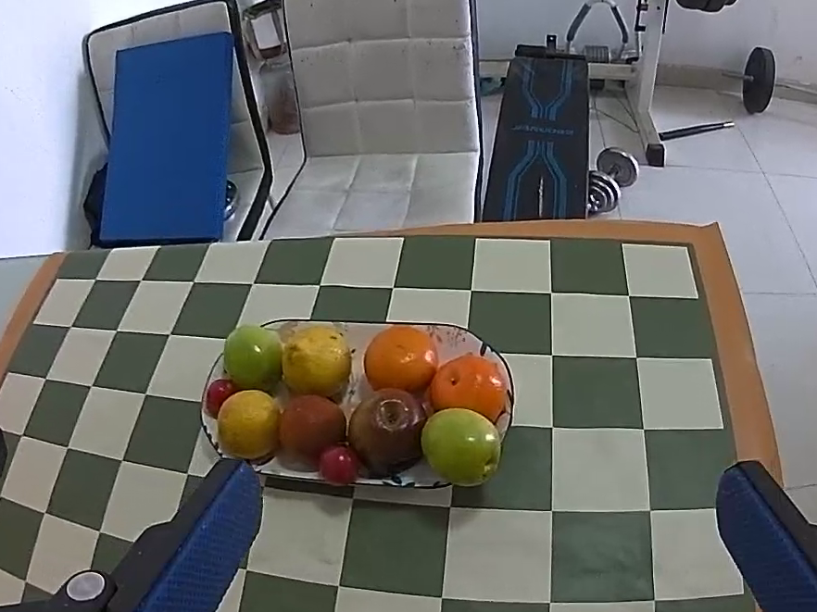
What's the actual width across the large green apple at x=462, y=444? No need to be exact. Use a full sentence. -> The real width of the large green apple at x=462, y=444 is roughly 6cm.
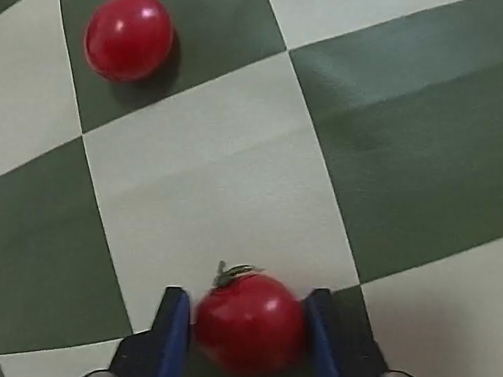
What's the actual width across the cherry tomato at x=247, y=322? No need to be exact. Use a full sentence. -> The real width of the cherry tomato at x=247, y=322 is roughly 3cm.
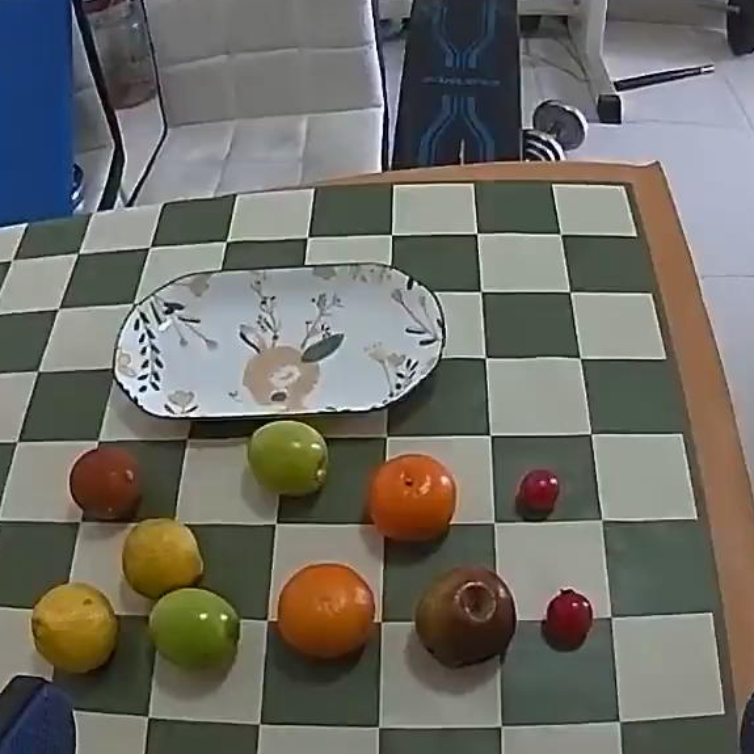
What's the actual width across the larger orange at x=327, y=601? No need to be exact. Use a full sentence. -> The real width of the larger orange at x=327, y=601 is roughly 6cm.
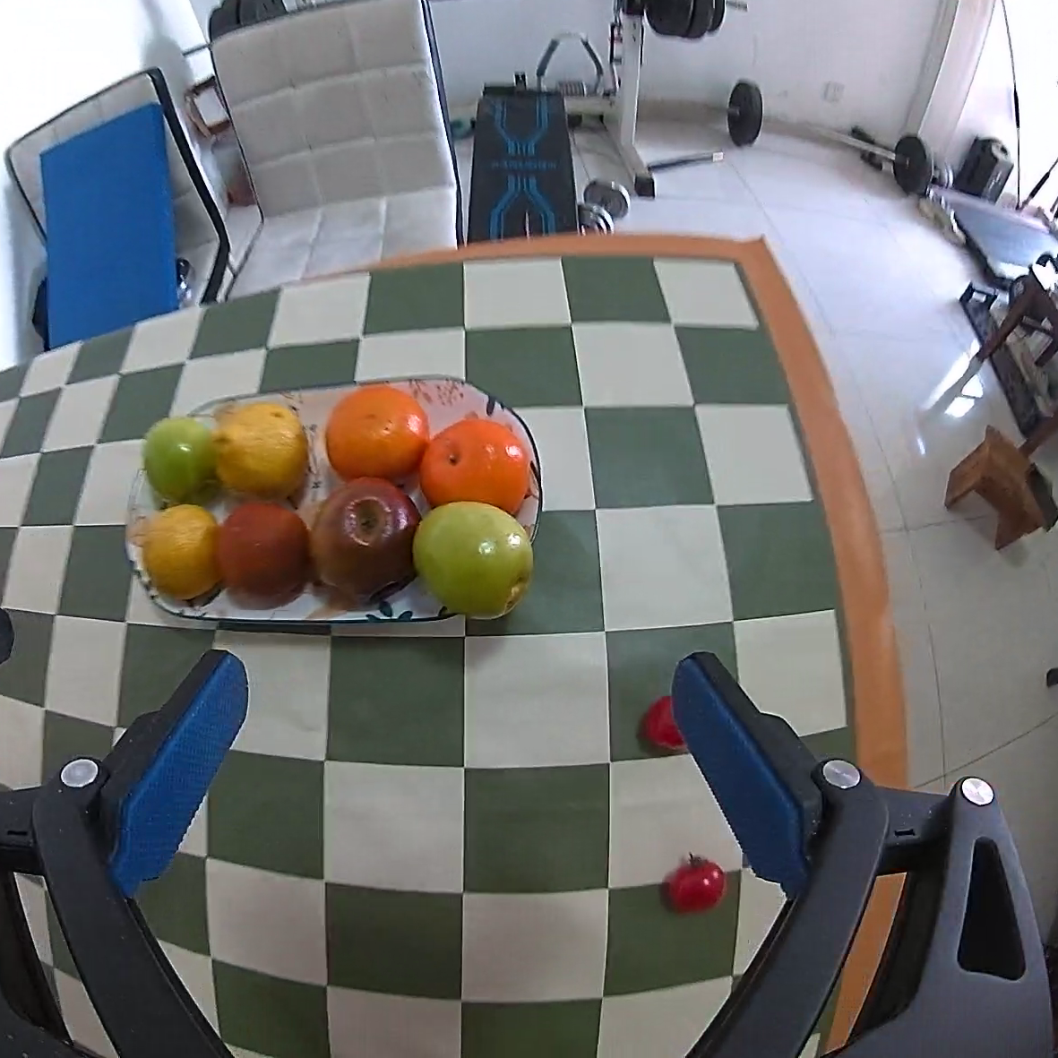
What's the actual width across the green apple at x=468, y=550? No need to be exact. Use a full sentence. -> The real width of the green apple at x=468, y=550 is roughly 6cm.
